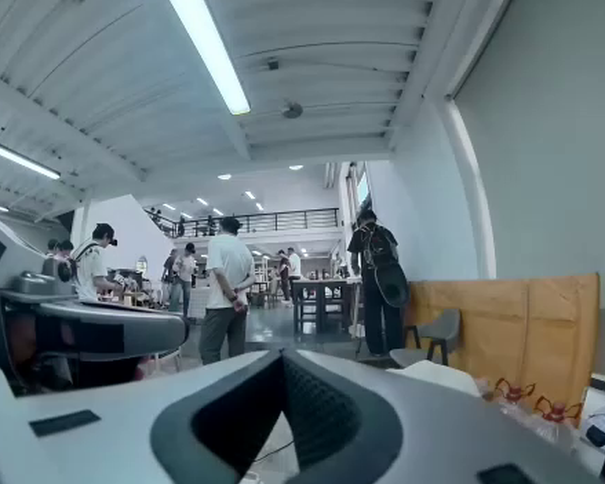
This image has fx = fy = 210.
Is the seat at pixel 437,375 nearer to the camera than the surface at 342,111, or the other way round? seat at pixel 437,375
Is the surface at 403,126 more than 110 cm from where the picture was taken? yes
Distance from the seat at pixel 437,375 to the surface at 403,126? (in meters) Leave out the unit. 2.460
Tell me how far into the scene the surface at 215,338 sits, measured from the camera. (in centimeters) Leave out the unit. 157.3
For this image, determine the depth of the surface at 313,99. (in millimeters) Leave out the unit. 1980
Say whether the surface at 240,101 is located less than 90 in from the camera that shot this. yes
